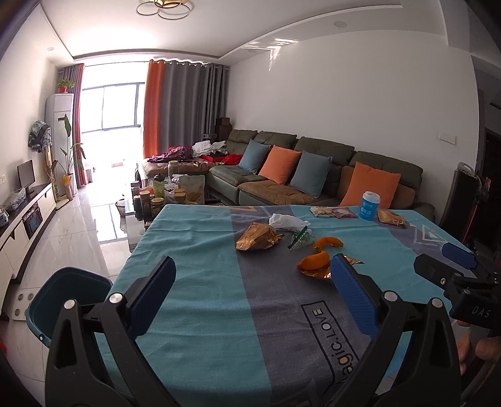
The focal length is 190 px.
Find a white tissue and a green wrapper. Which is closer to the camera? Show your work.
White tissue: pixel (286, 221), depth ≈ 40.9 cm
Green wrapper: pixel (300, 239), depth ≈ 35.9 cm
Compare the depths: 35.9 < 40.9
Answer: green wrapper
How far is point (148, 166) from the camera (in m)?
2.273
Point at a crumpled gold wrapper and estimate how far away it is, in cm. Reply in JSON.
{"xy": [319, 273], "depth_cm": 28.1}
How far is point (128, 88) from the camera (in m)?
2.977
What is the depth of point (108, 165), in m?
3.372
